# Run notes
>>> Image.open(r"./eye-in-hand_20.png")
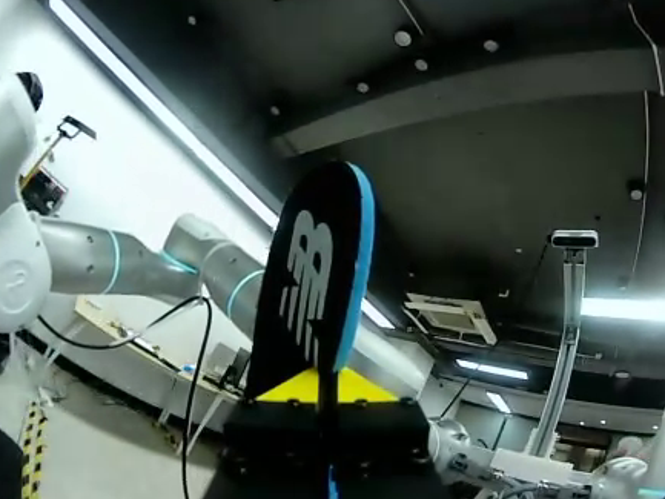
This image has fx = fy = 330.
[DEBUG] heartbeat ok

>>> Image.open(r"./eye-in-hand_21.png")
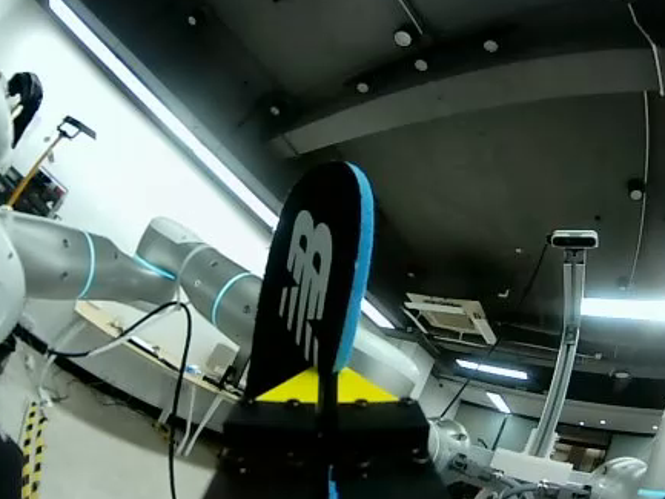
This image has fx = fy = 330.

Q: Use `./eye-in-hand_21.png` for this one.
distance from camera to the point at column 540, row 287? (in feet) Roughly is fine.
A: 10 feet
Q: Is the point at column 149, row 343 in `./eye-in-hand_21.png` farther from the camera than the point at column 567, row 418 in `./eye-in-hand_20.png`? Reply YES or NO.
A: NO
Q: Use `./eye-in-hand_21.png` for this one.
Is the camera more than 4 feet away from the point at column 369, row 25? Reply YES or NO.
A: YES
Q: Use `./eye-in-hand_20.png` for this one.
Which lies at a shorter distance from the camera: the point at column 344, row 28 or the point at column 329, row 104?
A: The point at column 344, row 28
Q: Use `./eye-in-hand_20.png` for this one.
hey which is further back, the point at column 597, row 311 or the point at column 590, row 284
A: The point at column 590, row 284
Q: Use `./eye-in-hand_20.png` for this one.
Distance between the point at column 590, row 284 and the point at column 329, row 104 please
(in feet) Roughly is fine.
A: 11 feet
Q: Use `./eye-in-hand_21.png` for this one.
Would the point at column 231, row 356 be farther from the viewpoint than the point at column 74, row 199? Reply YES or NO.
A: YES
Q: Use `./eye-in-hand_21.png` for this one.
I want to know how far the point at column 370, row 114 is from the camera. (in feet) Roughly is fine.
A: 7 feet
